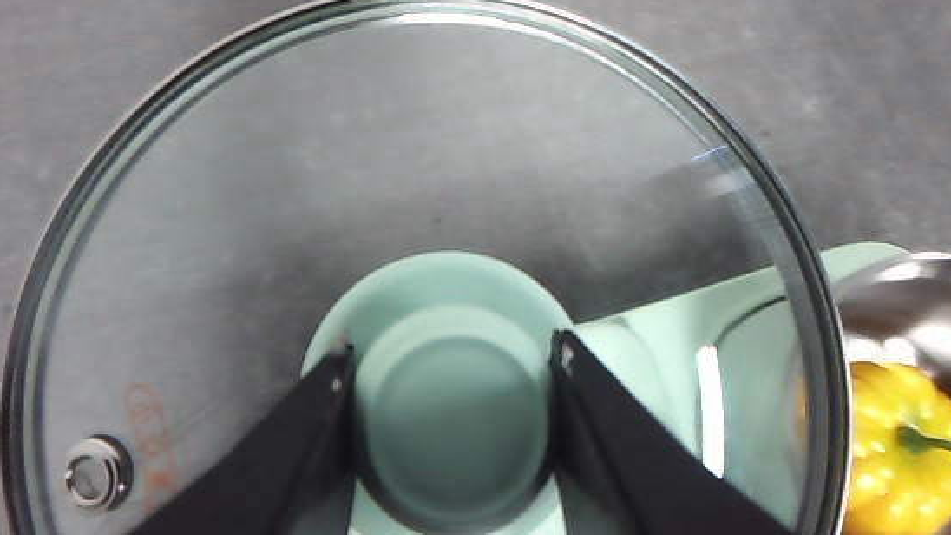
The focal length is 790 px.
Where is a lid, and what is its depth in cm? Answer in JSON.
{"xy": [358, 134], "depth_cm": 47.7}
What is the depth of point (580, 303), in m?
0.462
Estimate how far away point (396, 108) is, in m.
0.486
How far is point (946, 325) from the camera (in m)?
0.370
